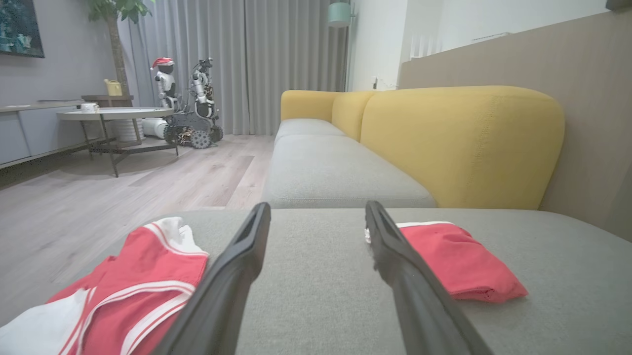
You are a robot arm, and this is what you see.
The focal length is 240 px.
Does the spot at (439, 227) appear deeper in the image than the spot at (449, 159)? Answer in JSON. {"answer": false}
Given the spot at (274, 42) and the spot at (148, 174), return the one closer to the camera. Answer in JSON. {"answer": "spot at (148, 174)"}
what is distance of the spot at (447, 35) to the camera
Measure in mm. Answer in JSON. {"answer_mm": 1672}
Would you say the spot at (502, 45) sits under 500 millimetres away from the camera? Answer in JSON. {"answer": false}
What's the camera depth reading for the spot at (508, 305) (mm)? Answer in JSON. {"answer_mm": 299}
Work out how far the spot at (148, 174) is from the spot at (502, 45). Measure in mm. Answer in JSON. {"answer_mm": 2263}
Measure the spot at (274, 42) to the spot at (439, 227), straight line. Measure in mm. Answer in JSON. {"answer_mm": 3736}
